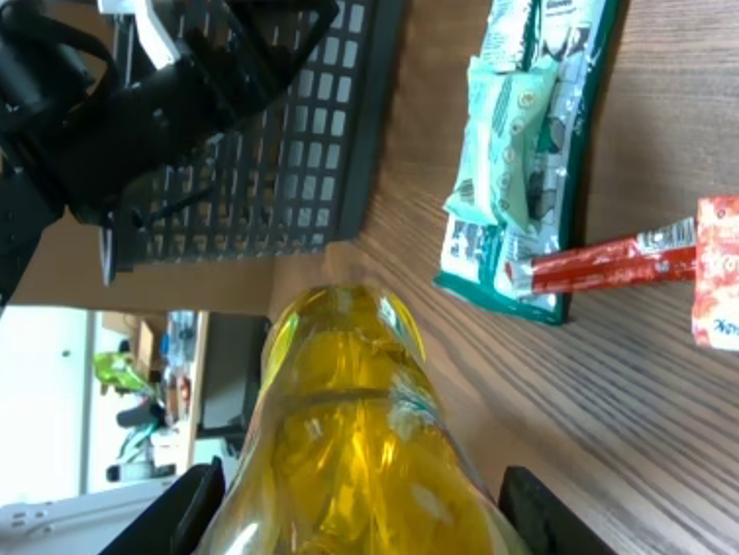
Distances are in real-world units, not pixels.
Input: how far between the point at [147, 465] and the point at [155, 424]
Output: Around 163 mm.
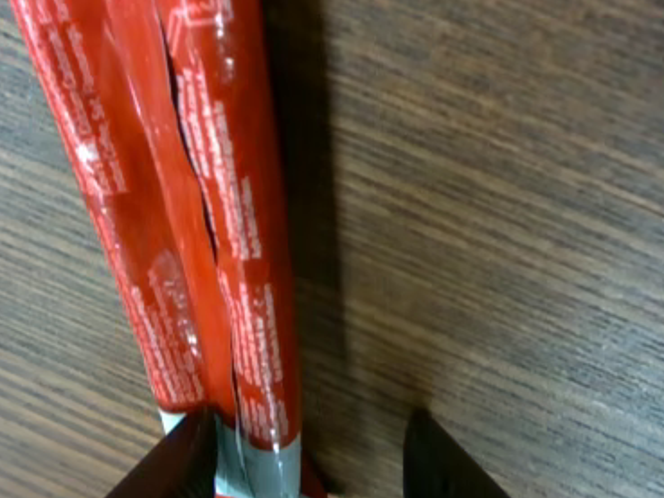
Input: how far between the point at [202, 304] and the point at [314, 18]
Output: Around 42 mm.
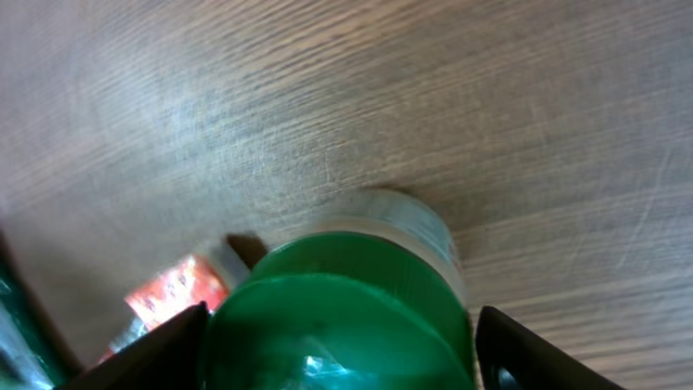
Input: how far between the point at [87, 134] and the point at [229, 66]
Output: Around 92 mm.
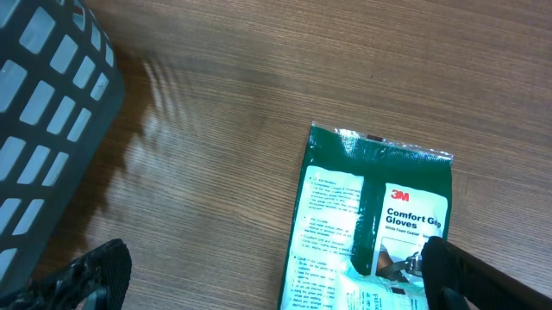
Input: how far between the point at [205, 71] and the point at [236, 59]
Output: Around 34 mm.
